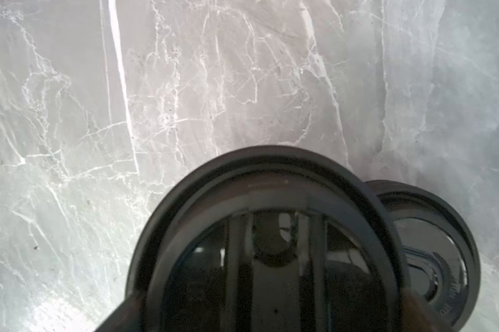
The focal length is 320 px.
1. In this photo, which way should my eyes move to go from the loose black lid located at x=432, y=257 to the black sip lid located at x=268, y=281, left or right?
left
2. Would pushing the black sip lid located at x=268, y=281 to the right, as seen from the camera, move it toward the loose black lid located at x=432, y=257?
yes
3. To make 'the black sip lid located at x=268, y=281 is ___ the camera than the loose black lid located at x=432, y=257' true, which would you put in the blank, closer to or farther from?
closer to
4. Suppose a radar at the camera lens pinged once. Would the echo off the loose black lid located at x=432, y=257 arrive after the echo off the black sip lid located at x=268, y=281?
yes
